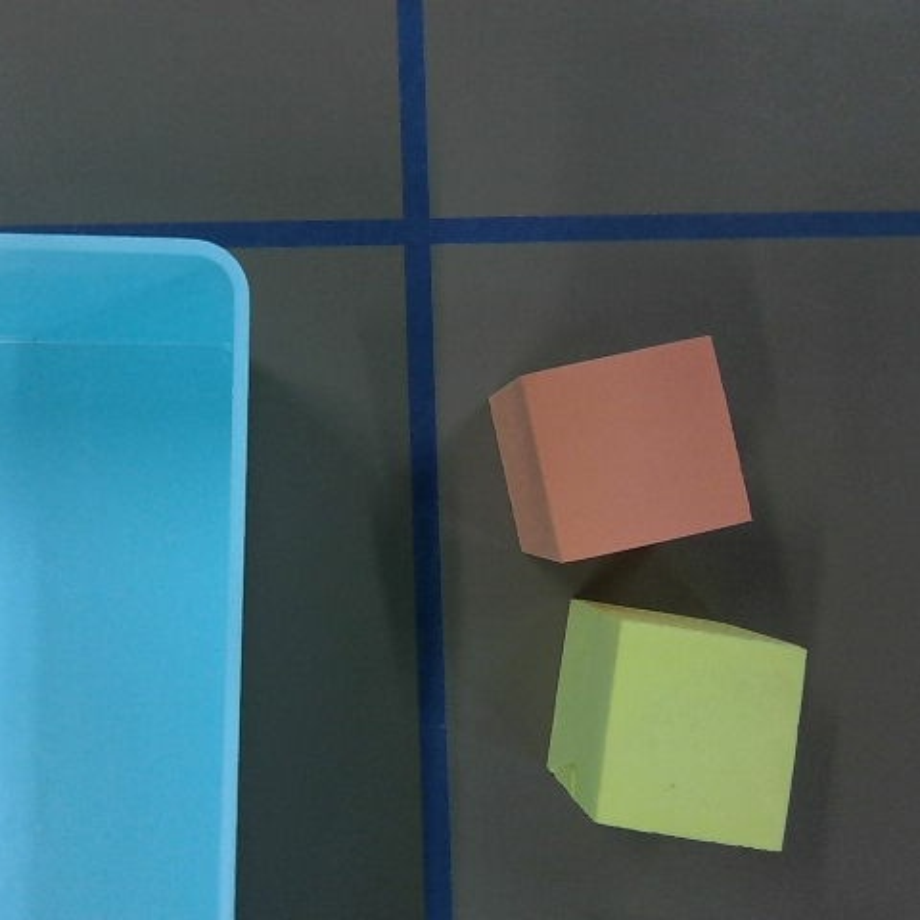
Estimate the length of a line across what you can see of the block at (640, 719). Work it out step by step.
Real size: about 8.0 cm
Endpoints: (556, 706), (794, 744)
Apparent size = sqrt((794 - 556)^2 + (744 - 706)^2) = 241 px
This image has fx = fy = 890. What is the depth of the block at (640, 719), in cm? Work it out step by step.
Depth = focal length * real size / apparent size = 890 * 8.0 / 241 = 29.5 cm
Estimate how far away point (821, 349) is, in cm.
34.4
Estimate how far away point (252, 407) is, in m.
0.338
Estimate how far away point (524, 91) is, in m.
0.344
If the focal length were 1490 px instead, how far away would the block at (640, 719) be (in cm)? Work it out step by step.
Depth = focal length * real size / apparent size = 1490 * 8.0 / 241 = 49.5 cm
